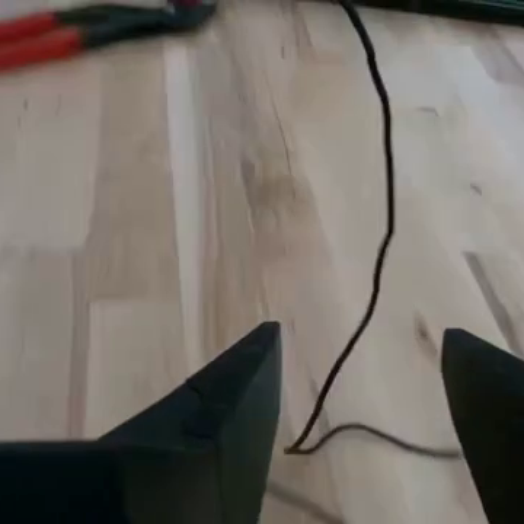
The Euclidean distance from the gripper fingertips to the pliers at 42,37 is 36.2cm.
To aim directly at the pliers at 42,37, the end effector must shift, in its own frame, up.
